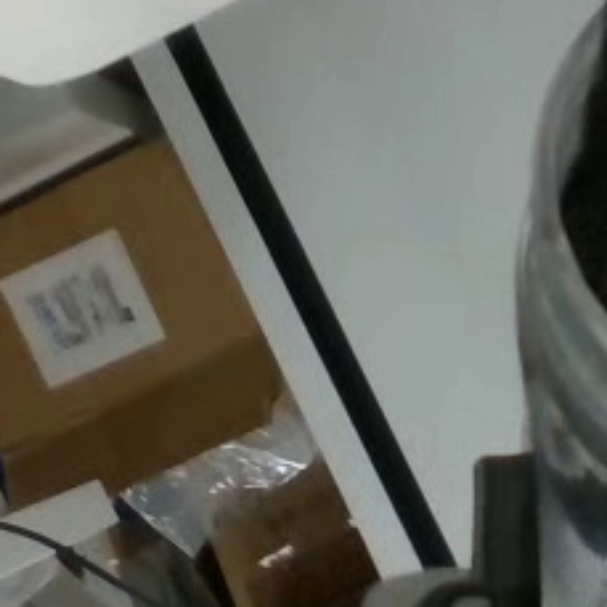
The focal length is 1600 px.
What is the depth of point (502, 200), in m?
1.050
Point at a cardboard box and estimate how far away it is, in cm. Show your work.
Pixel: (72, 311)
Edge pixels: (32, 201), (162, 467)
Apparent span = sqrt((162 - 32)**2 + (467 - 201)**2) = 296 px
True span ~ 23.3 cm
Distance from the camera = focal length * true span / apparent span = 1600 * 23.3 / 296 = 125.9 cm
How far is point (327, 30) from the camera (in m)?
1.060
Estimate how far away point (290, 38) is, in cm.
106.6
